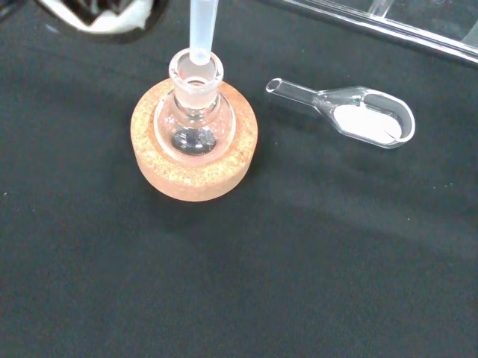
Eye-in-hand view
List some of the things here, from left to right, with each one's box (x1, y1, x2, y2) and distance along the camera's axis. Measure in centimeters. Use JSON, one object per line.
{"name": "round glass flask", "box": [154, 48, 236, 166], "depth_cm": 26.9}
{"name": "glass weighing funnel", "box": [266, 78, 415, 148], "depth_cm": 32.7}
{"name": "white powder", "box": [333, 105, 402, 144], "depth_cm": 32.7}

